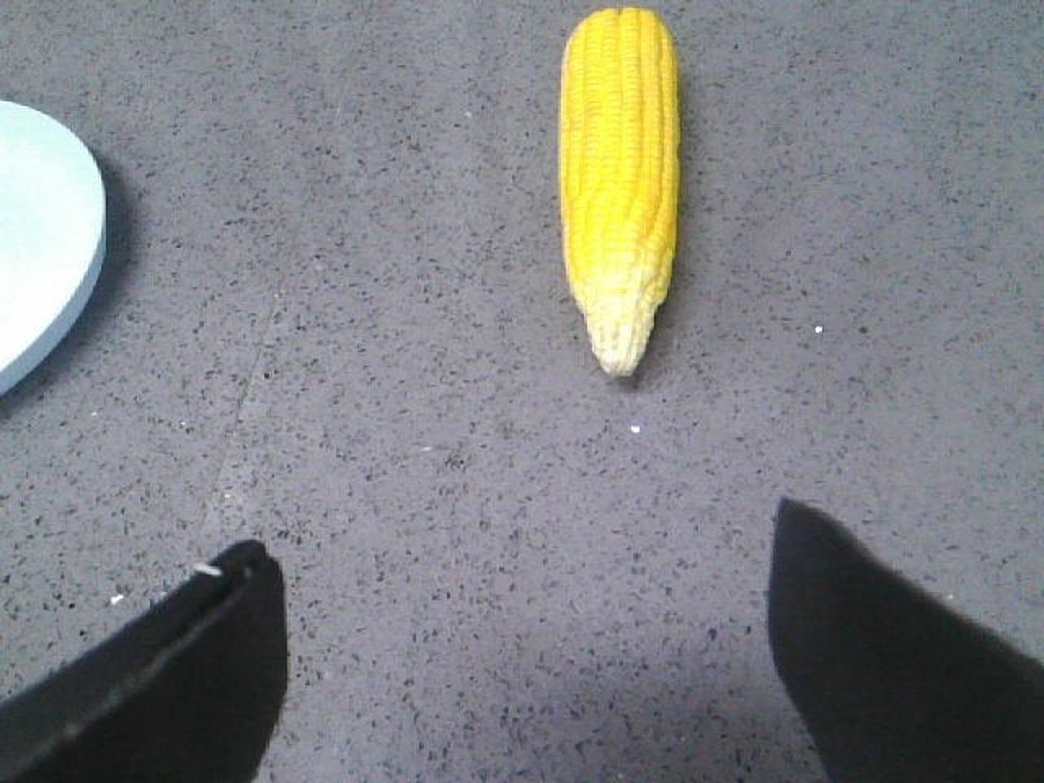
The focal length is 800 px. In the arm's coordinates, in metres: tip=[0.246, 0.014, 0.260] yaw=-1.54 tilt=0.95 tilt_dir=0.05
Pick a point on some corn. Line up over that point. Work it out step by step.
Corn: at (617, 121)
Going straight down, the gripper lands at: (554, 762)
Error right in the picture ~ 0.034 m
Error up in the picture ~ 0.223 m
Picture right, in the arm's axes = (cos(yaw), sin(yaw)) = (cos(-1.54), sin(-1.54)) = (0.031, -1.000)
Picture up, in the arm's axes = (-sin(yaw), cos(yaw)) = (1.000, 0.031)
Move = error right * picture right + error up * picture up = 0.034 * (0.031, -1.000) + 0.223 * (1.000, 0.031) = (0.224, -0.027) m
New position = tip + move = (0.246, 0.014) + (0.224, -0.027) = (0.470, -0.013) m
Length of the move = sqrt(0.224**2 + (-0.027)**2) = 0.226 m
Lined up to begin with (within 0.02 m)? 0.226 >= 0.02, so no
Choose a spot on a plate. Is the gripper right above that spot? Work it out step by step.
Plate: at (53, 191)
Going straight down, the gripper lands at: (554, 762)
Error right in the picture ~ -0.214 m
Error up in the picture ~ 0.232 m
Picture right, in the arm's axes = (cos(yaw), sin(yaw)) = (cos(-1.54), sin(-1.54)) = (0.031, -1.000)
Picture up, in the arm's axes = (-sin(yaw), cos(yaw)) = (1.000, 0.031)
Move = error right * picture right + error up * picture up = -0.214 * (0.031, -1.000) + 0.232 * (1.000, 0.031) = (0.225, 0.221) m
New position = tip + move = (0.246, 0.014) + (0.225, 0.221) = (0.471, 0.235) m
Length of the move = sqrt(0.225**2 + 0.221**2) = 0.315 m
Lined up (within 0.02 m)? 0.315 >= 0.02, so no
